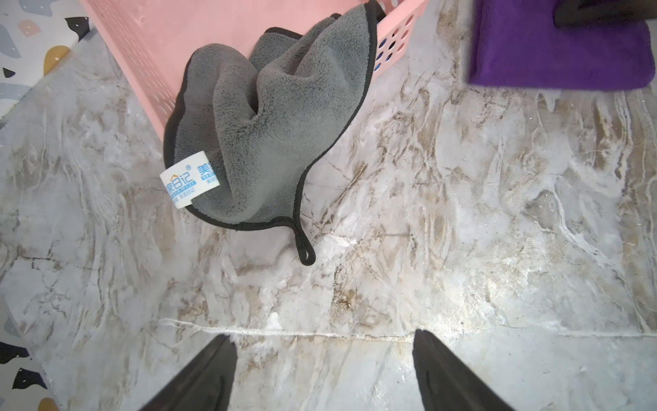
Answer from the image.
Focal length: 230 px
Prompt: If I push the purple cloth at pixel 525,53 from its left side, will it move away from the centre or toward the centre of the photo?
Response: Away from the centre

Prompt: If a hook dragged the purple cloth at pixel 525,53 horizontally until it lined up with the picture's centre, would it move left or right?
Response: Left

